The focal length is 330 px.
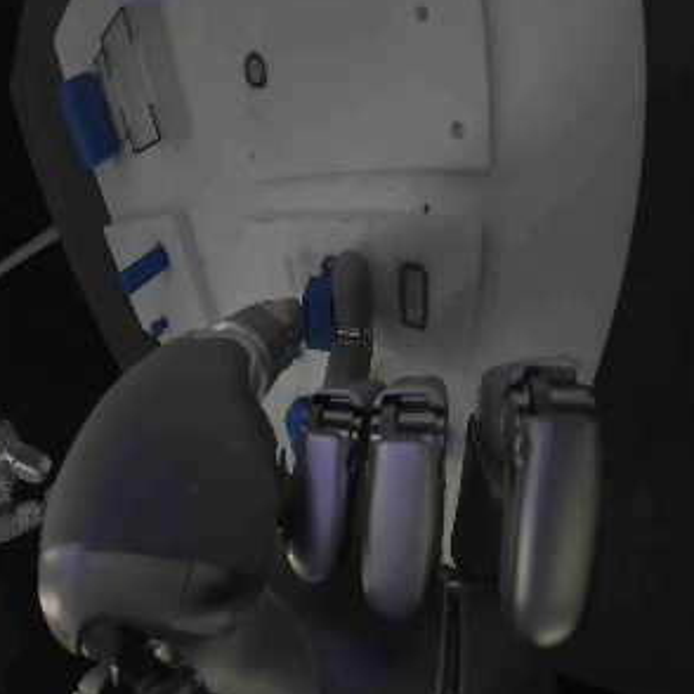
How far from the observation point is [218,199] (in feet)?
0.57

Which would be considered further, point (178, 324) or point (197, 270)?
point (178, 324)

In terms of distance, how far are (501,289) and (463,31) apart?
0.07 metres

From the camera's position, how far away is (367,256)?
0.436ft

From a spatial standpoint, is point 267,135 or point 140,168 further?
point 140,168

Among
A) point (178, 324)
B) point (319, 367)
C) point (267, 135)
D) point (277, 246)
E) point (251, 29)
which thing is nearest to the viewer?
point (251, 29)

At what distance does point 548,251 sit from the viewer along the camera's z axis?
100 mm

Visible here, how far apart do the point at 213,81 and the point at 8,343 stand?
1.37 m

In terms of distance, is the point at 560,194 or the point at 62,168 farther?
the point at 62,168

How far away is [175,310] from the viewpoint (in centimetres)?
24.9

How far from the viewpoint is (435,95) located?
3.47 inches

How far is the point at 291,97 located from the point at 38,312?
1420 mm

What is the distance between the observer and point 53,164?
1.023 ft

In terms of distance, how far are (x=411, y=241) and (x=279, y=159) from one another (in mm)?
62

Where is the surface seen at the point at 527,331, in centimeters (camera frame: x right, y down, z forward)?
(7.1, -0.5, 11.8)

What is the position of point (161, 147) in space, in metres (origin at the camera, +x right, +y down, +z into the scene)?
(-0.118, -0.108, 0.174)

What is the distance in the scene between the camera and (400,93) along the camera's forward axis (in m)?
0.09

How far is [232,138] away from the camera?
134 millimetres

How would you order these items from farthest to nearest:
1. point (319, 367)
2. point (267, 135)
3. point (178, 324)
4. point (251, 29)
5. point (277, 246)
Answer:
point (178, 324) > point (319, 367) > point (277, 246) > point (267, 135) > point (251, 29)

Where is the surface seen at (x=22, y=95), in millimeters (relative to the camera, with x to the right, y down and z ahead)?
(-479, -325, 268)

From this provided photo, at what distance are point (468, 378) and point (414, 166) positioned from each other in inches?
3.01

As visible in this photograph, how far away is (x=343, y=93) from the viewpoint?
0.332ft

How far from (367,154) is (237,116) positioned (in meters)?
0.07
